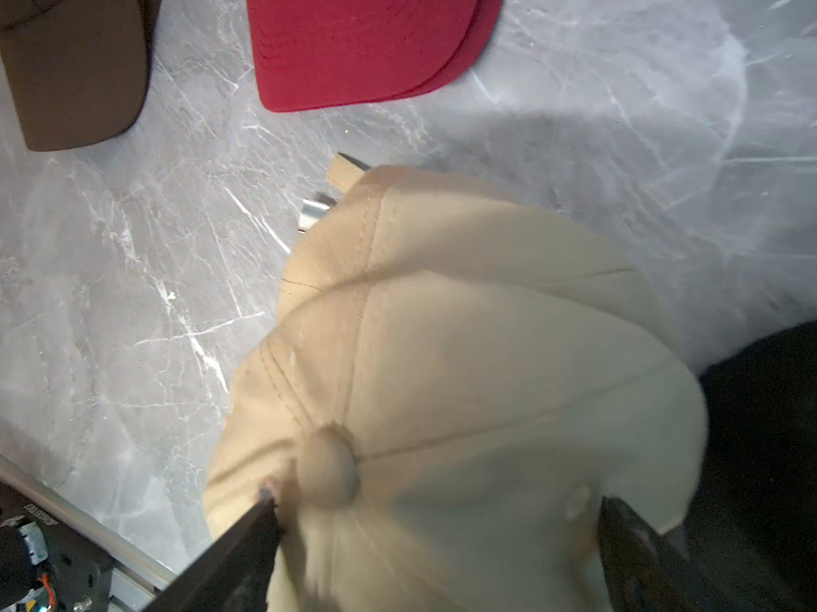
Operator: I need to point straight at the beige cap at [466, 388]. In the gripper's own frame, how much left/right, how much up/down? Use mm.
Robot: 6mm right, then 33mm up
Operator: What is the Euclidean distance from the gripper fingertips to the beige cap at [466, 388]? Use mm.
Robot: 34mm
